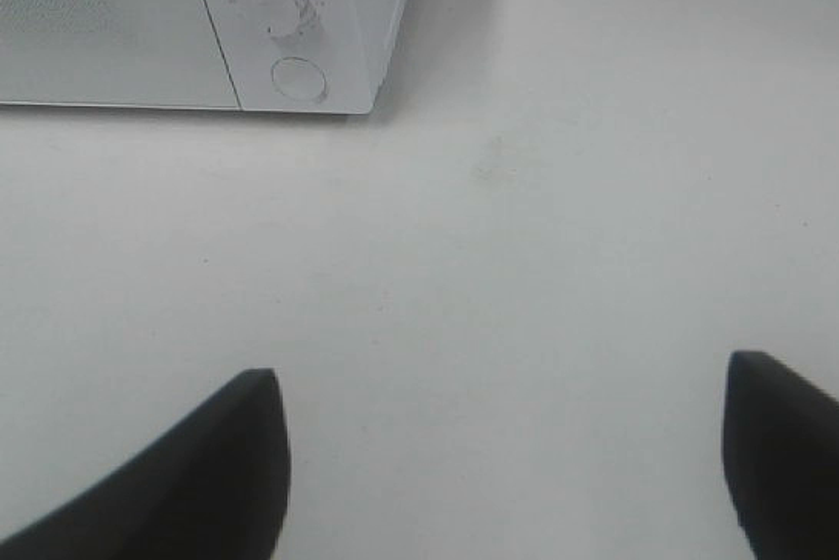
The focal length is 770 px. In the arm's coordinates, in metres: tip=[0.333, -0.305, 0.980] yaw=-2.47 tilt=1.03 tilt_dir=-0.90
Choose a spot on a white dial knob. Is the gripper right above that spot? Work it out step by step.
White dial knob: pixel (274, 2)
Where the gripper would land: below the image
Offset right in the image ≈ -0.121 m
Offset up in the image ≈ 0.329 m
Image right, in the arm's axes = (cos(yaw), sin(yaw)) = (cos(-2.47), sin(-2.47)) = (-0.783, -0.622)
Image up, in the arm's axes = (-sin(yaw), cos(yaw)) = (0.622, -0.783)
Move = offset right × image right + offset up × image up = -0.121 × (-0.783, -0.622) + 0.329 × (0.622, -0.783) = (0.299, -0.182) m
Target = tip + move = (0.333, -0.305) + (0.299, -0.182) = (0.632, -0.487) m
Length of the move = √(0.299² + (-0.182)²) = 0.350 m
Lined up (within 0.02 m)? 0.350 ≥ 0.02, so no
